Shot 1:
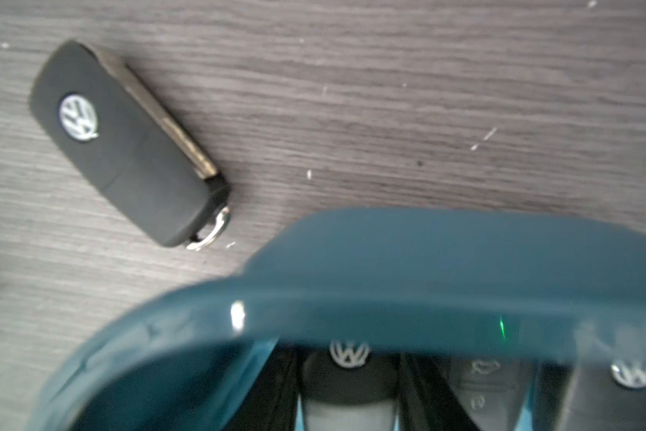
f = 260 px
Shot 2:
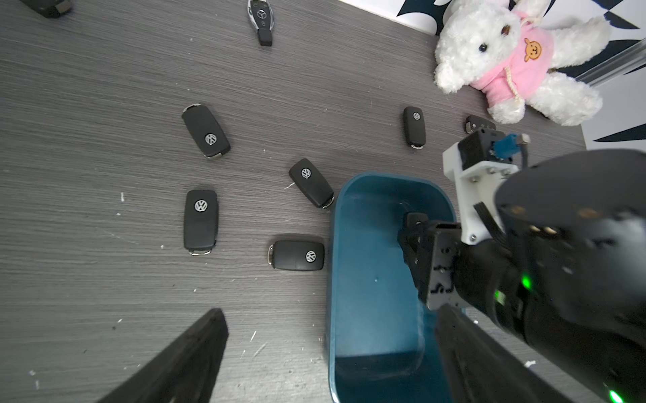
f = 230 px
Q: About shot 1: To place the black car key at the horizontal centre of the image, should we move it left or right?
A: Right
